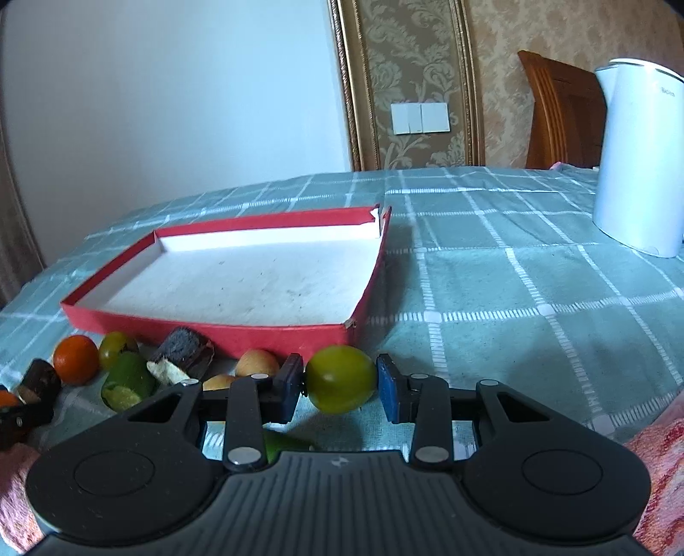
The photo places the spot at column 459, row 168 at a depth of 57.6 cm.
Looking through the camera, the spot at column 493, row 344 is about 18.2 cm away.
Straight-line distance, the spot at column 493, row 344 to the spot at column 144, row 84: 105.7 cm.
The distance from the camera to the spot at column 213, row 158 is 84.1 cm.
The distance between the lens and the spot at column 219, row 58 is 69.3 cm.
